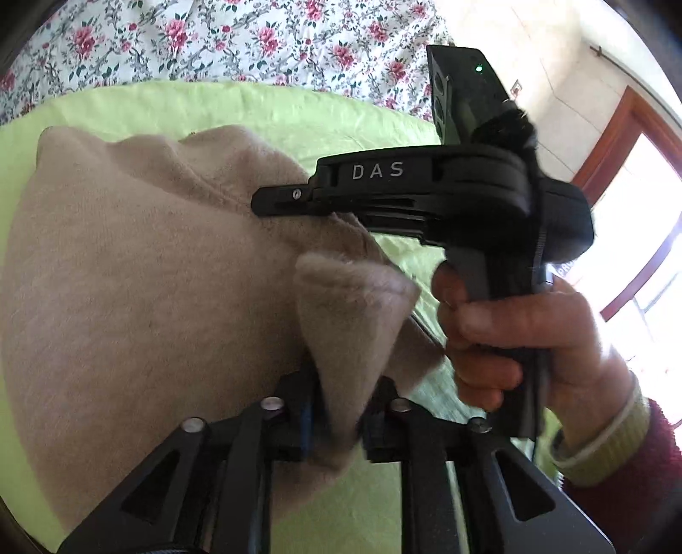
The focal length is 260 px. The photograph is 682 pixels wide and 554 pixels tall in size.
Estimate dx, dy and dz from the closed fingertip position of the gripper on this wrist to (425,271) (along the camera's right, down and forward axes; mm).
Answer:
(75, -49, 85)

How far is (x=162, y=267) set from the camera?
122 mm

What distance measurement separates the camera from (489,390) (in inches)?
4.15

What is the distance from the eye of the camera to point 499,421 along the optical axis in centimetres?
10.2

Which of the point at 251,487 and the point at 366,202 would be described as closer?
the point at 251,487

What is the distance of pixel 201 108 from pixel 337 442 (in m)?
0.33

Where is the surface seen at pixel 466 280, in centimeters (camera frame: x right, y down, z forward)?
(5.7, -0.4, 10.7)

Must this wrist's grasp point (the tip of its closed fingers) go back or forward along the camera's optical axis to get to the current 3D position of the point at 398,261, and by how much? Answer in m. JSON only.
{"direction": "forward", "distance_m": 0.080}

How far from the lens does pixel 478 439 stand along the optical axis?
0.06 metres

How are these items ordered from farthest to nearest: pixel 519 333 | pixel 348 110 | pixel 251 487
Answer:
1. pixel 348 110
2. pixel 519 333
3. pixel 251 487

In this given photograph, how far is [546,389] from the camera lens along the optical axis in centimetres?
9.0

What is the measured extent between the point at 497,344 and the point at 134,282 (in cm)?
18.1

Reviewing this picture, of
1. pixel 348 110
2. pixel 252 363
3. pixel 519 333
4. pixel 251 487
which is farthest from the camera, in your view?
pixel 348 110

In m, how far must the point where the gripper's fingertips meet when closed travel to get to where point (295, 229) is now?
0.07

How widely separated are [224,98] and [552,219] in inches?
13.37

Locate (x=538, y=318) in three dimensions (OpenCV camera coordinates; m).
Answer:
(0.080, 0.011, 0.082)

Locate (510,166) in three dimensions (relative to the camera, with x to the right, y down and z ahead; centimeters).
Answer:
(5.3, -3.8, 6.2)

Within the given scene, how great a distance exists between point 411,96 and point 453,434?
632 mm

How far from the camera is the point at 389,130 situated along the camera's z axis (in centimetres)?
39.2

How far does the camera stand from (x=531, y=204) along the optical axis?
0.07m

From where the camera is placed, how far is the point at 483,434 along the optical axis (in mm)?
62

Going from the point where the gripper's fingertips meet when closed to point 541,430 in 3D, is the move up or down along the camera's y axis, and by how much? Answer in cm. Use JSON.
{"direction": "down", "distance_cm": 3.5}

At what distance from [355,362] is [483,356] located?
0.210 feet

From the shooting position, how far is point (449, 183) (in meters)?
0.07

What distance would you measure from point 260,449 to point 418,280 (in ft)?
0.58

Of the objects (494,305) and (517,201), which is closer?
(517,201)
